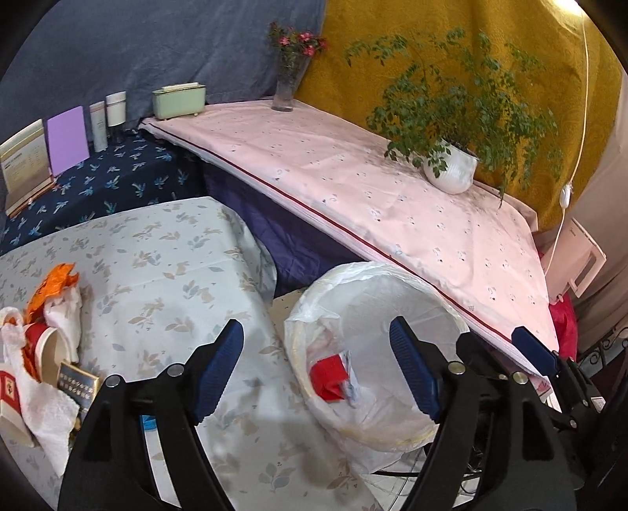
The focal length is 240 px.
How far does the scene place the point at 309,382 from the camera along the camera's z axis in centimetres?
20.9

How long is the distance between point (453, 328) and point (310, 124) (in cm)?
80.2

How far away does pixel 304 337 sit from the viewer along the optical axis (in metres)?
0.245

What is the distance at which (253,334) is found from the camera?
0.245 meters

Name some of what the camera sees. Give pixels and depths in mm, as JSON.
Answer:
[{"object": "pink-covered table", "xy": [373, 189], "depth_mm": 494}, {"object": "potted plant", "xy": [451, 169], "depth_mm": 544}, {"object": "flower vase", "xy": [285, 90], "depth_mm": 873}, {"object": "white plastic bag", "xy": [317, 286], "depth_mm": 293}, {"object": "leaf-print table", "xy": [157, 267], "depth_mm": 275}, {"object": "green box", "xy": [179, 102], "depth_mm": 610}]

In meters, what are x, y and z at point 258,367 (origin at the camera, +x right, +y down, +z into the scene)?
(-0.056, 0.112, 0.219)

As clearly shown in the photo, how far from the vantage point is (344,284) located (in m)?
0.326

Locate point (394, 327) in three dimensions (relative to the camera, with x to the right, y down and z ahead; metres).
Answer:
(0.039, 0.035, 0.110)

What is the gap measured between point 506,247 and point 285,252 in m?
0.637

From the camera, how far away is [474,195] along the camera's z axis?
2.225 feet

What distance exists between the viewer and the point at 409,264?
1.120 ft

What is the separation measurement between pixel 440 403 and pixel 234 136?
2.250 ft

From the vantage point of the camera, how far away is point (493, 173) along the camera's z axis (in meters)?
0.674

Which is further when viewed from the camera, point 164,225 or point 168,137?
point 168,137

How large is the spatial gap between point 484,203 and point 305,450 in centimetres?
83.7

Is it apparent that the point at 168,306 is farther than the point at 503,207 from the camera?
No

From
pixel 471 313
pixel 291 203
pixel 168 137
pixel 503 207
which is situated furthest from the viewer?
pixel 503 207

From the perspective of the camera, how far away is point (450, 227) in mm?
461
